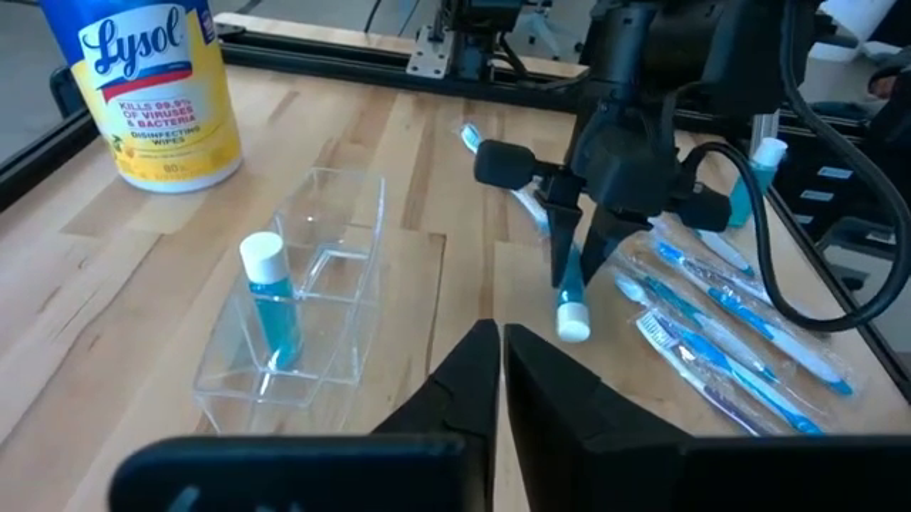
Q1. Which side of the white cap at (264, 258), left or right as the camera sees it, would you poke so that it slides closer to the toothbrush at (773, 333)?
A1. Left

Q2. If both were the same real size, which would look smaller in the photo: the toothbrush at (773, 333) or the white cap at (264, 258)?
A2. The toothbrush

Q3. If the white cap at (264, 258) were mistakenly moved to exactly where the toothbrush at (773, 333) is, would it shift to the left or right?
A3. Right

Q4. If the white cap at (264, 258) gets picked up only if it is not farther from the camera than the toothbrush at (773, 333), does the white cap at (264, 258) get picked up?
A4. Yes

